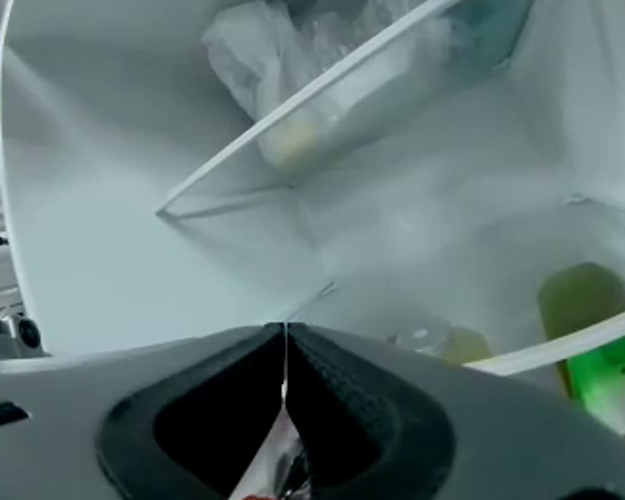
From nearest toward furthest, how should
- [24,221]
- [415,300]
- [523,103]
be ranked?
[24,221] < [523,103] < [415,300]

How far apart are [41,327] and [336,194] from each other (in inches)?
17.04

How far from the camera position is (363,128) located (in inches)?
13.55

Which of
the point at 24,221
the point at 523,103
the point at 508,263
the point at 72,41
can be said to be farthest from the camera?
the point at 508,263

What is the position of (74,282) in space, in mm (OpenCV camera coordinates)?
(-205, 39, 214)

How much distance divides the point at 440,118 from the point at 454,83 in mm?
54

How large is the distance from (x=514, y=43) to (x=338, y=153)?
28.3 cm

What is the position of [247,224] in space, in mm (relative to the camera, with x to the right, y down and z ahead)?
(-91, -34, 408)

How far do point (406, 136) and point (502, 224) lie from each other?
190 mm

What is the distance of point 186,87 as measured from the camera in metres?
0.369

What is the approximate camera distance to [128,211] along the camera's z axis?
26.9cm

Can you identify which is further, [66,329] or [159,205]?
[159,205]

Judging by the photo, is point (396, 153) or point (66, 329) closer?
point (66, 329)

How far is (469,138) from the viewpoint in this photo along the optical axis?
367mm

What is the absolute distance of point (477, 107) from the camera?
1.146 feet

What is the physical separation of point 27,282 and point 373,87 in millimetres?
333

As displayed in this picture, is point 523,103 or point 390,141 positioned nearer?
point 523,103

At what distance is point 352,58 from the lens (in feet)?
0.493

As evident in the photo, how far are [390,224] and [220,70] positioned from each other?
13.22 inches

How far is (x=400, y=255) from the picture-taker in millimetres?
466

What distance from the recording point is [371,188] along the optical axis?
0.458 metres

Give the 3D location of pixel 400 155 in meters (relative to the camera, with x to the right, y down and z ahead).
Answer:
(0.136, -0.139, 0.422)

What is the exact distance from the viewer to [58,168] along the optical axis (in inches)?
8.42
